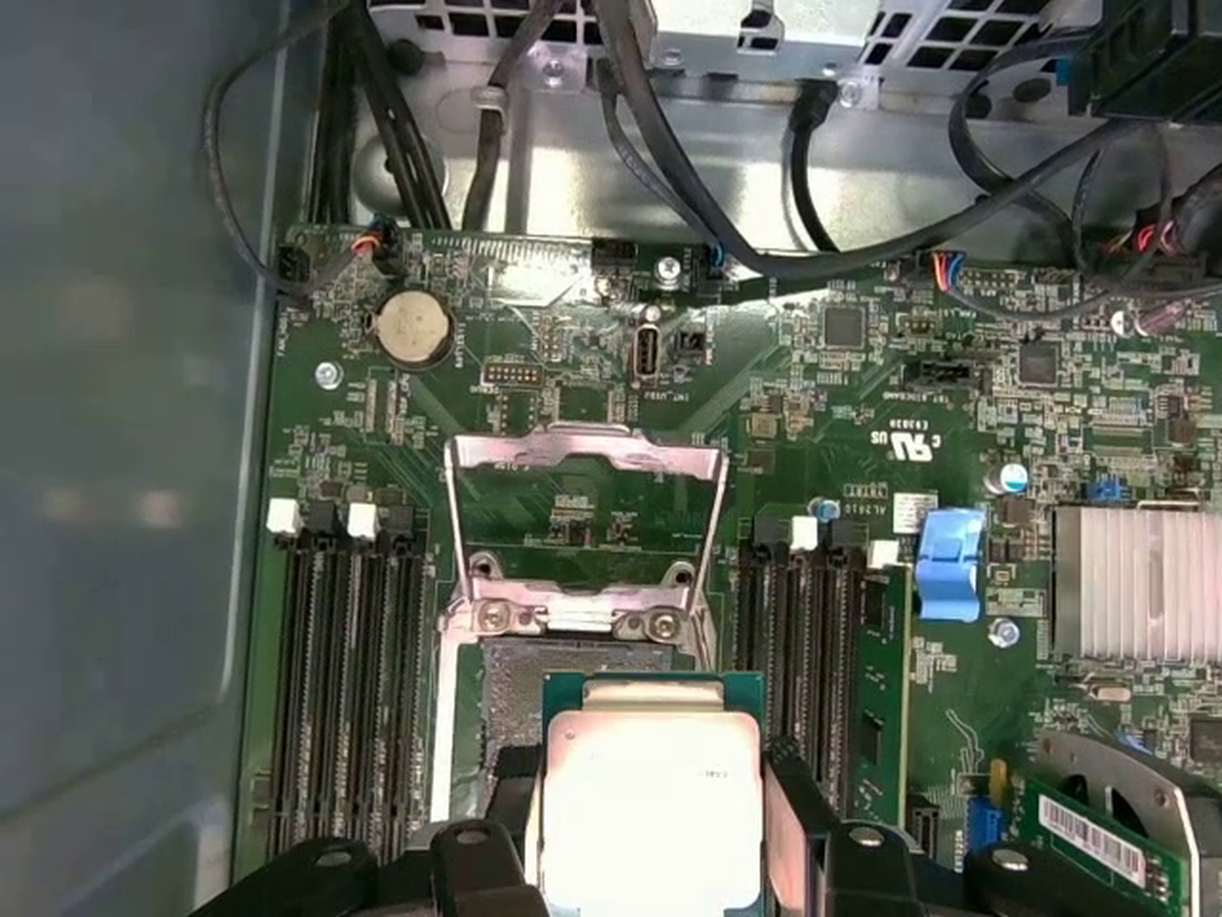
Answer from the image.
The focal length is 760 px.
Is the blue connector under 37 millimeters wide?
Yes
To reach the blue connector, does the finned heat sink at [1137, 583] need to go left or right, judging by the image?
Left
